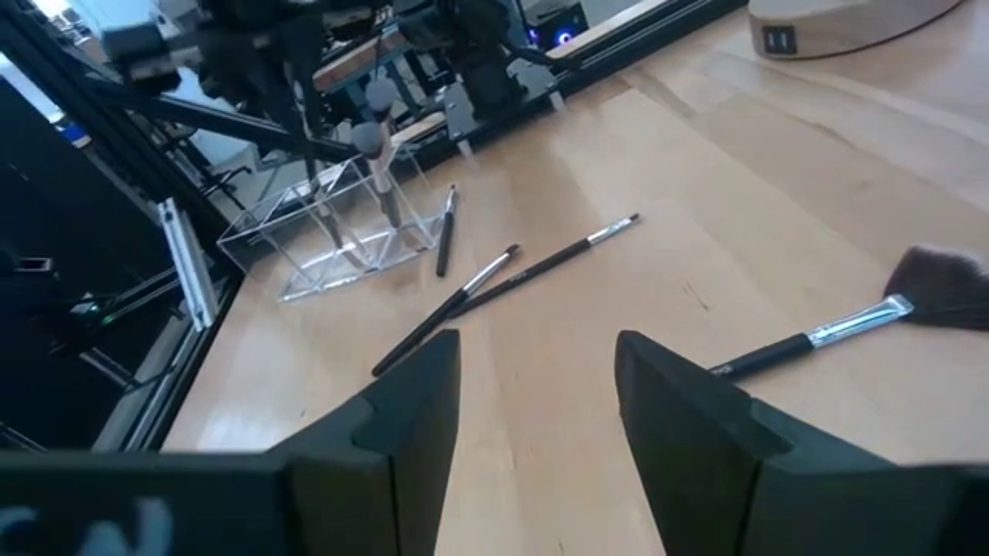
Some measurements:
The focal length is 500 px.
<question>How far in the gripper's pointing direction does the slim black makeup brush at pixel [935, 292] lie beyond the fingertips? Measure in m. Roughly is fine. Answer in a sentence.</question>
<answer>Moving straight along its axis, the tool tip reaches the level of the slim black makeup brush at pixel [935, 292] after 0.09 m.</answer>
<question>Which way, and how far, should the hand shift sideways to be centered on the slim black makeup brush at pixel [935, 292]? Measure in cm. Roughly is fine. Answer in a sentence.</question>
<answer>Relative to the jaws, the side-to-side position of the slim black makeup brush at pixel [935, 292] is 17 cm right.</answer>
